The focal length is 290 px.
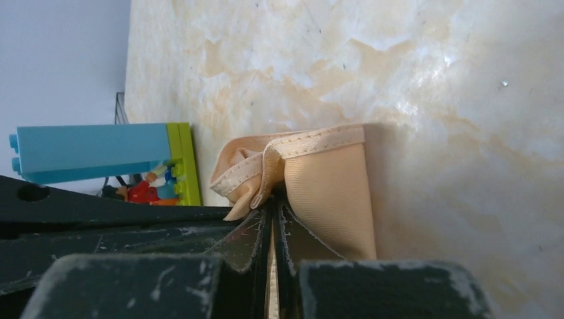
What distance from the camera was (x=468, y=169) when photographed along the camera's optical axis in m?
0.085

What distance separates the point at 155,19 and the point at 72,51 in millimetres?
268

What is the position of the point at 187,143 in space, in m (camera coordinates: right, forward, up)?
(-0.083, 0.252, 0.016)

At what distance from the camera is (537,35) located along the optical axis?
0.233 ft

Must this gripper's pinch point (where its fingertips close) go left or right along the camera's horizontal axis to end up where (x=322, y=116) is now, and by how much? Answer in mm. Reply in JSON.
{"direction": "right", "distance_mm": 22}

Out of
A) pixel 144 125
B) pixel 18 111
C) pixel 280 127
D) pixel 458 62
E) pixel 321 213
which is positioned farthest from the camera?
pixel 18 111

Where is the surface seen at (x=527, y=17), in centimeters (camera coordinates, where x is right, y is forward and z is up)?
(6.2, 7.2, 3.7)

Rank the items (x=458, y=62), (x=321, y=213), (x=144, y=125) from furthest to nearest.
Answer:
(x=144, y=125) → (x=321, y=213) → (x=458, y=62)

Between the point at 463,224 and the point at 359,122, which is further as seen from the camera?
the point at 359,122

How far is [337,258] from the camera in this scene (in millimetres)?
76

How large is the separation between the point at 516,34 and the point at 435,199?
5.0 centimetres

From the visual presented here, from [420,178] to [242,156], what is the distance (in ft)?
0.230

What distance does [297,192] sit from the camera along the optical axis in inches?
4.25

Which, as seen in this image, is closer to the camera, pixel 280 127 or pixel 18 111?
pixel 280 127

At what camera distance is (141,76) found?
40.8cm

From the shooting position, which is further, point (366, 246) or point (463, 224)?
point (366, 246)

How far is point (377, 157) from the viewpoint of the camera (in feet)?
0.359

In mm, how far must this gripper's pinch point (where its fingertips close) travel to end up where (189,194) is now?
121

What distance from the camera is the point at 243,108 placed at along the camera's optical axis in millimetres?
187

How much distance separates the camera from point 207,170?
239mm

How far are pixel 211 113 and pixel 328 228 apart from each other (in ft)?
0.505

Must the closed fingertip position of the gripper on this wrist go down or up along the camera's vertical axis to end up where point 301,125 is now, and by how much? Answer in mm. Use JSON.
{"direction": "up", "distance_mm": 38}

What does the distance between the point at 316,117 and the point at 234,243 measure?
7.3cm

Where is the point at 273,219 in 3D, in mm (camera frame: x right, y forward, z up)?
(-3, 111, -23)

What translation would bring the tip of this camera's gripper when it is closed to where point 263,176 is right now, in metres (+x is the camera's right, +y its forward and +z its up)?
(-0.004, -0.034, 0.015)

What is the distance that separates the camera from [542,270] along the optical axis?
2.86 inches
